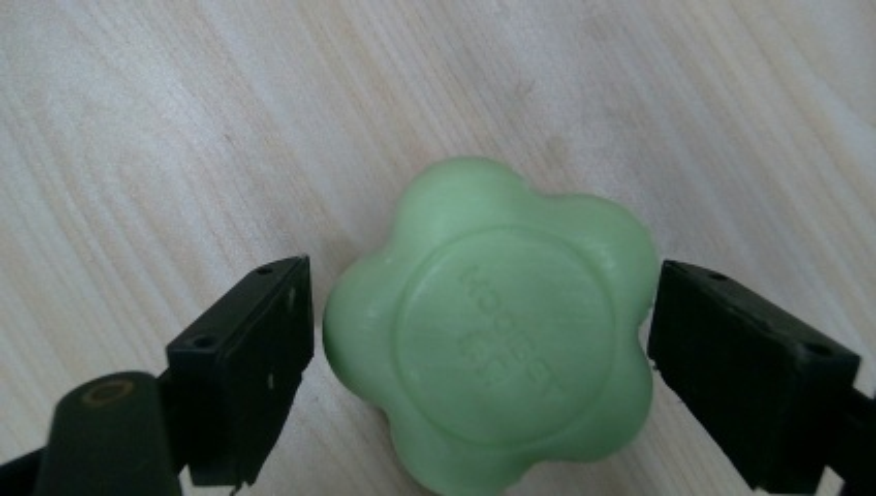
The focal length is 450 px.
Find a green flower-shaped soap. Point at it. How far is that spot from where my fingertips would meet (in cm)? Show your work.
Where the fingertips would meet: at (472, 273), depth ≈ 11.2 cm
Green flower-shaped soap: at (496, 331), depth ≈ 7.7 cm
Ahead = object depth − fingertip depth = 7.7 − 11.2 = -3.5 cm
Right of the fingertips ≈ 0.1 cm
Down from the fingertips ≈ 0.8 cm
Straight-line distance = √(ahead² + right² + down²) = √((-3.5)² + 0.1² + 0.8²) = 3.6 cm
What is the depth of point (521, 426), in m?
0.079
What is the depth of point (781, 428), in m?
0.062
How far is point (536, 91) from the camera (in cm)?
11.0
